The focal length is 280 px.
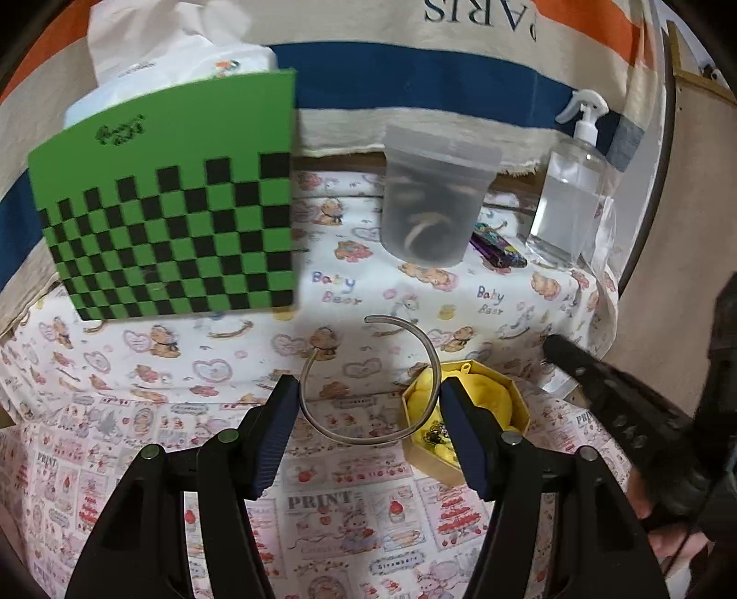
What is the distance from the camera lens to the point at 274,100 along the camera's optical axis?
0.092 m

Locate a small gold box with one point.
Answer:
[479,406]

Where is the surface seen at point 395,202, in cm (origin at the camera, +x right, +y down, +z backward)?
(2.2, -8.0, -20.5)

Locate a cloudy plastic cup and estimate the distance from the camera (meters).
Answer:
(435,202), 0.189 meters

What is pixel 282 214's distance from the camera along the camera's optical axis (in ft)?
0.426

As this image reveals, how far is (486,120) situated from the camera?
0.659 feet

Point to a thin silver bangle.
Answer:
[368,382]

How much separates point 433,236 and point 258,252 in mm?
130

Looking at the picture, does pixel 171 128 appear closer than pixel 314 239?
Yes

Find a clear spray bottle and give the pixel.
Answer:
[571, 194]

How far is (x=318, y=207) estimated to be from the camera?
263 mm

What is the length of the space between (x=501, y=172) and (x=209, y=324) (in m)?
0.297

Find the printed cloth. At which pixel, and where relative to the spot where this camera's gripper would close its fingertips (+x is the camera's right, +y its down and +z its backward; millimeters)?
(322, 507), offset (-36, 128, -57)

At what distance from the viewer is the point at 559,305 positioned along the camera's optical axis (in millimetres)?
261

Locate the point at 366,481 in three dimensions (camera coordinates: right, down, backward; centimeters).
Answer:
(0.0, 14.9, -21.0)

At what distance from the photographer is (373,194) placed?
0.875ft

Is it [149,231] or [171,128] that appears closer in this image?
[171,128]

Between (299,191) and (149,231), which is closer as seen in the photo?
(149,231)

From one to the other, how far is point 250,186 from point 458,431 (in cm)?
13.4

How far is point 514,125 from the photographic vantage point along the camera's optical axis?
19.9 centimetres

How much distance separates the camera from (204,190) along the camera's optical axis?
4.32 inches

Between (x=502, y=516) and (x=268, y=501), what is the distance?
0.698 feet
